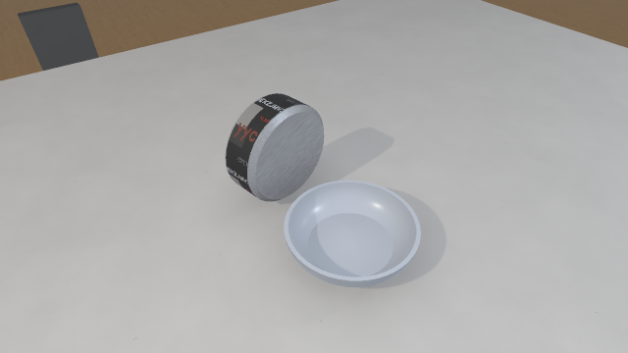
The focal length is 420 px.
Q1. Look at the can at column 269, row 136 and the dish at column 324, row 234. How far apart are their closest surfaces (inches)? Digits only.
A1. 0.8

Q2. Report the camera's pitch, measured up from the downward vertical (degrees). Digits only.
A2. 50

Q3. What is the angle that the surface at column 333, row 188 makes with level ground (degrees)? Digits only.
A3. 76

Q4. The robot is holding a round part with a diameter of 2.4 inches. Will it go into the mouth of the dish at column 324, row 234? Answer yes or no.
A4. yes

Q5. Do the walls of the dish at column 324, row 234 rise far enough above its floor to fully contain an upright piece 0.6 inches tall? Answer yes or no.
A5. yes

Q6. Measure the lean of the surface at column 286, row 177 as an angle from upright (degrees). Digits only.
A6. 0

